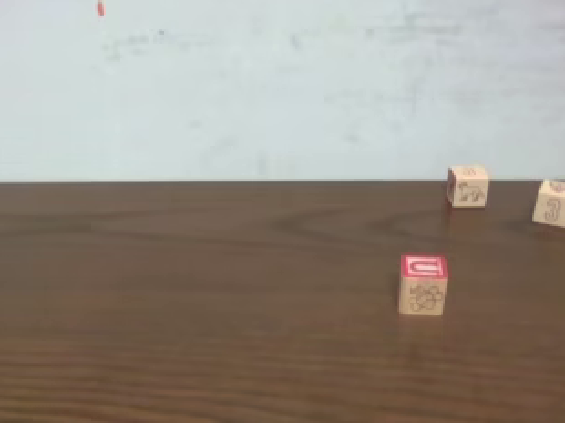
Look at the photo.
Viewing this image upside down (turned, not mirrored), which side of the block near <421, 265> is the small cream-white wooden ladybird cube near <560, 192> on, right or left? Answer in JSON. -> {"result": "left"}
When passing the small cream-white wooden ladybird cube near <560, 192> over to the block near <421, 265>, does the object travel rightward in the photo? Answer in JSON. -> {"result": "no"}
